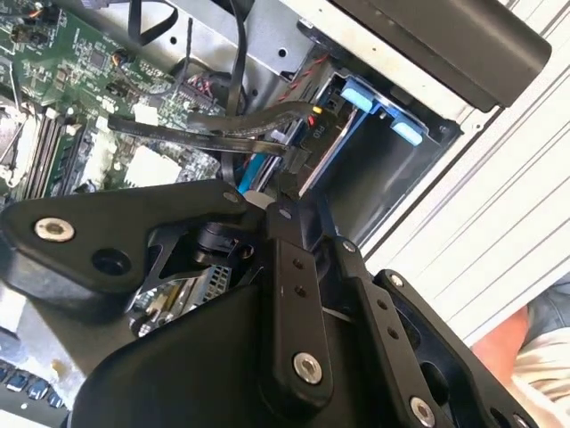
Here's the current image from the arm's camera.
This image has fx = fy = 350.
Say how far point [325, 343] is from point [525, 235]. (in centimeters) 39.9
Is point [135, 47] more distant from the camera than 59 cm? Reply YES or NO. NO
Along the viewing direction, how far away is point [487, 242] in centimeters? 38.6
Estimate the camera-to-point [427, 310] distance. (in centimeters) 10.5
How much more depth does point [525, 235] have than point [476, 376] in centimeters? 29.4
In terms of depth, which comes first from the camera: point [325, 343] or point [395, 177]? point [325, 343]
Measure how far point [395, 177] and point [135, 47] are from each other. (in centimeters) 24.7
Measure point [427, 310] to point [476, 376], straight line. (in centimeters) 2.3
